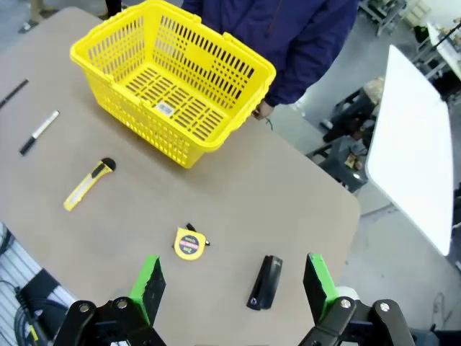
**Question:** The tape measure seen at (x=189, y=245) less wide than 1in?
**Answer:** No

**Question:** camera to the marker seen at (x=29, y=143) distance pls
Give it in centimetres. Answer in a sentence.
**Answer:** Along the camera's viewing axis, the marker seen at (x=29, y=143) is 47.2cm out.

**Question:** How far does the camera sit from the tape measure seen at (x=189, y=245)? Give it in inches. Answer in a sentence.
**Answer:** The tape measure seen at (x=189, y=245) sits 19.6in from the camera.

